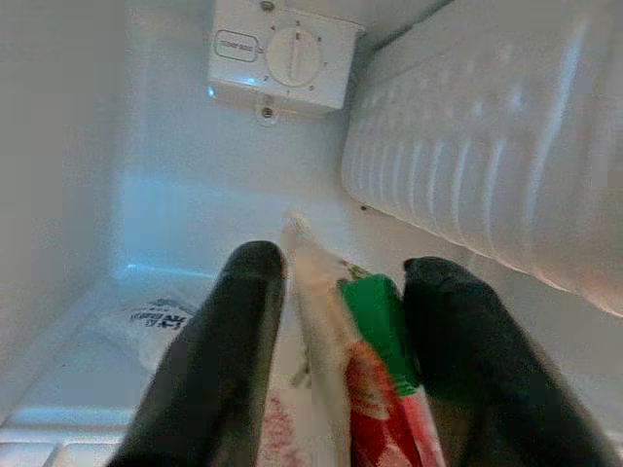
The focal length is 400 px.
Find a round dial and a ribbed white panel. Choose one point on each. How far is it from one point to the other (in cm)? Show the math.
Round dial: at (283, 53), depth: about 21.2 cm
Ribbed white panel: at (487, 157), depth: about 12.1 cm
Offset in the image plane: about 10.0 cm
Depth offset = 21.2 - 12.1 = 9.1 cm
Straight-line distance = sqrt(offset in the image plane^2 + depth offset^2) = sqrt(10.0^2 + 9.1^2) = 13.5 cm
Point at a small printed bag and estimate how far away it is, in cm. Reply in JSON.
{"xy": [157, 322], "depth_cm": 23.5}
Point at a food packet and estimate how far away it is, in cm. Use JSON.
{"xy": [365, 390], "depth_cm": 7.2}
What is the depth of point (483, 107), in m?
0.127
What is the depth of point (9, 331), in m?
0.161
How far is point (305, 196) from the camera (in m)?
0.283
